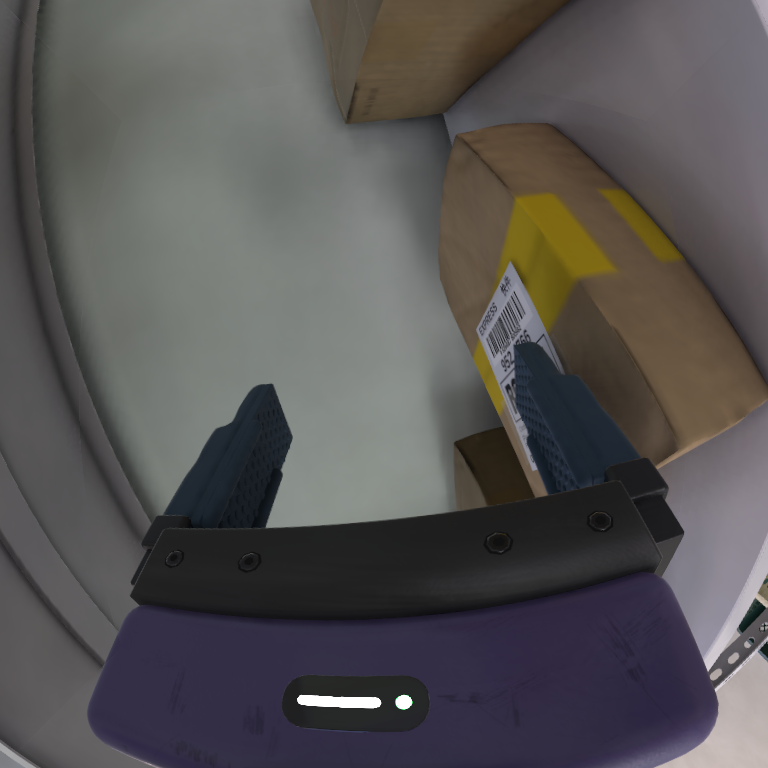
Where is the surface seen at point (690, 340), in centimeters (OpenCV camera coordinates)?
(10.9, -1.5, 10.8)

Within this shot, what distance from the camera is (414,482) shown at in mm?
433

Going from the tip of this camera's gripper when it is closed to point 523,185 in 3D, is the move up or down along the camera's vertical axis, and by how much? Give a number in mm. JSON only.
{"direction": "up", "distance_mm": 90}

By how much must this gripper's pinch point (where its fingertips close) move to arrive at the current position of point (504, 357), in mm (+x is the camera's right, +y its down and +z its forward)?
(60, -18, 47)

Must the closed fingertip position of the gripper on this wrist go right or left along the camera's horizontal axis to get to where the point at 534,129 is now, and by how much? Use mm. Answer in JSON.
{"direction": "right", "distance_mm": 79}

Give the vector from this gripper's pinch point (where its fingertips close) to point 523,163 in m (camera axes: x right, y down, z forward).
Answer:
(0.060, -0.107, 0.000)

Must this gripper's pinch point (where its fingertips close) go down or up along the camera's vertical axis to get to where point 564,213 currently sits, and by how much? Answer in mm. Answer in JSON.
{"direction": "up", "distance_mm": 74}

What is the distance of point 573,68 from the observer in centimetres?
14.0

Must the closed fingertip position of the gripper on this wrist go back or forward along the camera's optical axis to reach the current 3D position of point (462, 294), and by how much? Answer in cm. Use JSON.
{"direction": "forward", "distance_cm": 8.5}

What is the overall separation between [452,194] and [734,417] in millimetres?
178

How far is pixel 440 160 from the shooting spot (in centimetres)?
34.0

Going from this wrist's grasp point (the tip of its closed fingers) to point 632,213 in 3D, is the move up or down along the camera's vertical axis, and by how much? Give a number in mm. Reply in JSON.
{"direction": "up", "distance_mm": 81}

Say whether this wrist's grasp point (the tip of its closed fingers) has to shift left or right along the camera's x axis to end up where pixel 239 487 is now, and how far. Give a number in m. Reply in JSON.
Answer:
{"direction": "left", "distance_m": 0.049}

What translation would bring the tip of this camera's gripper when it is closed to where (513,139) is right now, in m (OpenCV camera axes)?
(0.062, -0.130, 0.012)

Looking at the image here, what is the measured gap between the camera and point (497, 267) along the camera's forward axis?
0.594ft

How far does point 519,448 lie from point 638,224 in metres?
0.137

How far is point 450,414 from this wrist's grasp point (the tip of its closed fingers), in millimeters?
274

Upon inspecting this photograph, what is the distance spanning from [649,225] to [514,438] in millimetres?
138

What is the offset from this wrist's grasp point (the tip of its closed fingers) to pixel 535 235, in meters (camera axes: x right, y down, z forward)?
(0.055, -0.063, -0.015)

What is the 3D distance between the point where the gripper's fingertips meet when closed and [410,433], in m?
0.267
